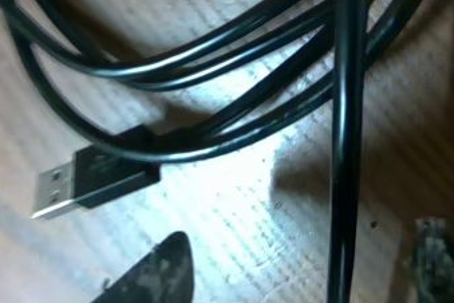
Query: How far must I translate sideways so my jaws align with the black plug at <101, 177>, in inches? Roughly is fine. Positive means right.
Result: -2
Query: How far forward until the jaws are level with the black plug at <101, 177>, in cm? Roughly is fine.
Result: 3
